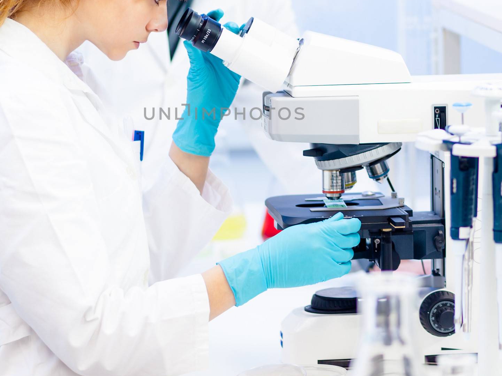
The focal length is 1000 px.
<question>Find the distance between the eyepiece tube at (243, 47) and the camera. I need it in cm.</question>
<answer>Roughly 100.8 cm.</answer>
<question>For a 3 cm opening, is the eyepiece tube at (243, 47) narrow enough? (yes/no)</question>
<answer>No.</answer>
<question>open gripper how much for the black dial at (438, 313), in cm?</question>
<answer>roughly 4.6 cm</answer>
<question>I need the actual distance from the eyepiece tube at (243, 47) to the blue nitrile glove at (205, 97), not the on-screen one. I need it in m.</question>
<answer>Straight line: 0.220 m.</answer>
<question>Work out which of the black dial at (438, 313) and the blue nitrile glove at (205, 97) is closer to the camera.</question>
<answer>The black dial, I think.</answer>
